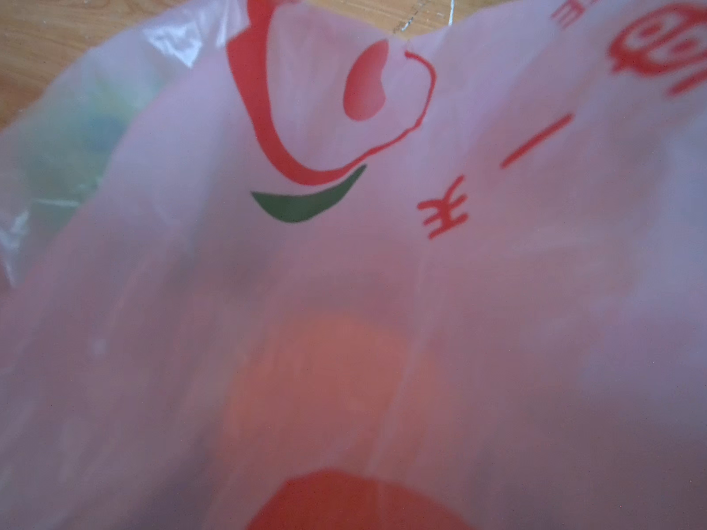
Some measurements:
Calculate the distance from the surface at (246, 439) to the surface at (59, 62).
[1] 14.8cm
[2] 33.6cm
[3] 22.3cm
[4] 50.6cm
[3] 22.3cm
How far does the surface at (261, 485) sit from the surface at (12, 106)?
[1] 93.9cm
[2] 45.7cm
[3] 22.2cm
[4] 192.9cm
[3] 22.2cm
Seen from the camera, which is farther off, the surface at (261, 485) or the surface at (59, 62)?
[1] the surface at (59, 62)
[2] the surface at (261, 485)
[1] the surface at (59, 62)
What's the depth to the surface at (34, 24)?
[1] 17.6cm
[2] 57.2cm
[3] 31.7cm
[1] 17.6cm
How far away from the viewer does the surface at (246, 439) sit?
[1] 3.9cm
[2] 8.3cm
[2] 8.3cm
How far does the surface at (226, 434) lie from the point of view of this shot?
[1] 12.1cm
[2] 6.8cm
[1] 12.1cm
